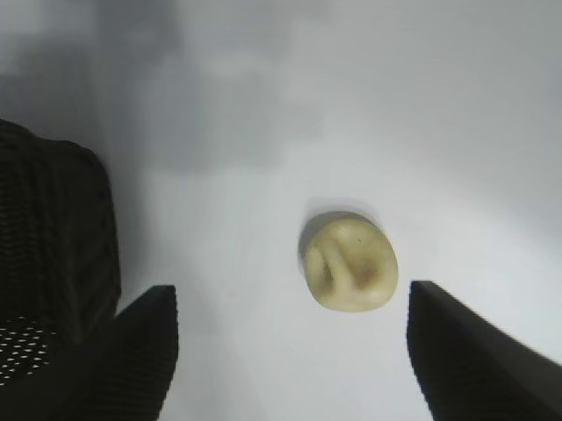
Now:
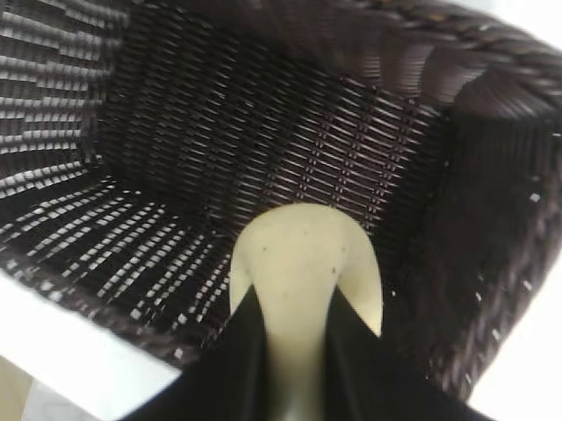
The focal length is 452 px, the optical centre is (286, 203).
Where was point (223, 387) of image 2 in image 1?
on the gripper
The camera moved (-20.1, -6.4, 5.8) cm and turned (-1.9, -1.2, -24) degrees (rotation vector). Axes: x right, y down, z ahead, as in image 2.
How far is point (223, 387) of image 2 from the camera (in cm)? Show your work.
Match in image 1: it moves with the camera, so can't triangulate
Estimated depth ≈ 7.3 cm
